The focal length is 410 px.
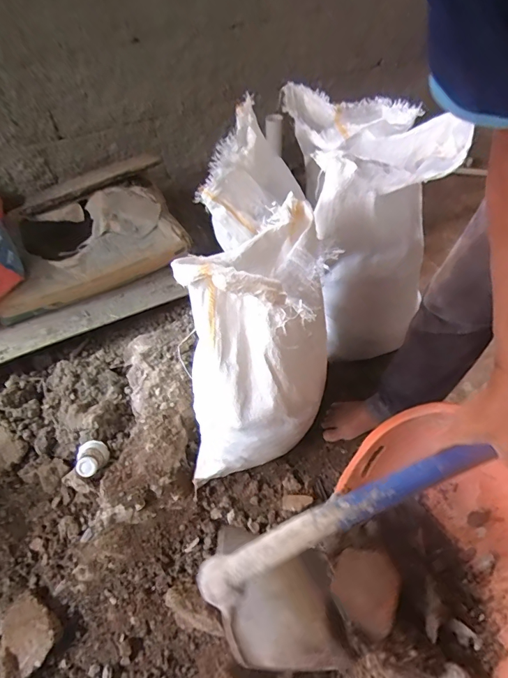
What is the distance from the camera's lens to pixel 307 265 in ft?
2.299

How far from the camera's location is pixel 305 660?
1.826ft

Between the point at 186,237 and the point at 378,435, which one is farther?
the point at 186,237

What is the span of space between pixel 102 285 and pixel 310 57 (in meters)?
0.959

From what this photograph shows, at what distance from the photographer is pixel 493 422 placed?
412 millimetres

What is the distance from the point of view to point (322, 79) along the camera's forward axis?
1336 mm

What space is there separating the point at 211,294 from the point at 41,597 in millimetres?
664

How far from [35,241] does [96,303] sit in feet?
0.751

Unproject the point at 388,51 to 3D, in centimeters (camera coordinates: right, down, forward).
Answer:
(44.5, -95.3, 133.3)

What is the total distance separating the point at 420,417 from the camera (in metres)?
0.842

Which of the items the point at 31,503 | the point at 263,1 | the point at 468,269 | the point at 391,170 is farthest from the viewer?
the point at 263,1

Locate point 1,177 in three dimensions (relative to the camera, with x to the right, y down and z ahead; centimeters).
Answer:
(-72.0, -46.2, 115.3)

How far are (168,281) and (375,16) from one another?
41.15 inches

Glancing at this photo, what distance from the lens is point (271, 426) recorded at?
77.8 centimetres

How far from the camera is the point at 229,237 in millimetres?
1007

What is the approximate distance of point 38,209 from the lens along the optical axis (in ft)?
3.780

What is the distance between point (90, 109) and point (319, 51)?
0.723m

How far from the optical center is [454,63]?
28.4 centimetres

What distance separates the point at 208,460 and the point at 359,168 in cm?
64.0

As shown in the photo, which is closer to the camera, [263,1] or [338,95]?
[263,1]

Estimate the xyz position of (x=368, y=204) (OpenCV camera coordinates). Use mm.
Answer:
(223, -263, 789)

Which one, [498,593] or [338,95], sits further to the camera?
[338,95]

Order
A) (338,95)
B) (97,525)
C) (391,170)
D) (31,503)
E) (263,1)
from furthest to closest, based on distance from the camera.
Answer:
(338,95) → (263,1) → (31,503) → (97,525) → (391,170)
